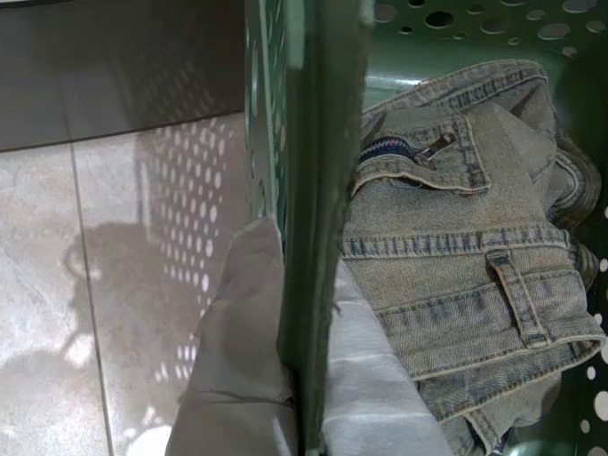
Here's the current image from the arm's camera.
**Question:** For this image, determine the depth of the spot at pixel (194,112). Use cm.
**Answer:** The distance between the lens and the spot at pixel (194,112) is 69.0 cm.

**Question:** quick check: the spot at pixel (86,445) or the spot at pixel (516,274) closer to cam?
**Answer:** In the depth comparison of the spot at pixel (86,445) and the spot at pixel (516,274), the closer one is the spot at pixel (516,274).

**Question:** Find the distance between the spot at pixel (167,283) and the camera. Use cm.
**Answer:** The range from the camera to the spot at pixel (167,283) is 67.8 cm.

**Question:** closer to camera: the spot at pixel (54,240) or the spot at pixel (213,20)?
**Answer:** Of the spot at pixel (213,20) and the spot at pixel (54,240), the one nearer the lens is the spot at pixel (213,20).

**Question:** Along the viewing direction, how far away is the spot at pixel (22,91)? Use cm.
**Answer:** The spot at pixel (22,91) has a depth from the camera of 51.4 cm.

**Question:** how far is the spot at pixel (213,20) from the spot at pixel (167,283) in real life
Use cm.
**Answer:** The estimated distance from the spot at pixel (213,20) to the spot at pixel (167,283) is 31.8 cm.

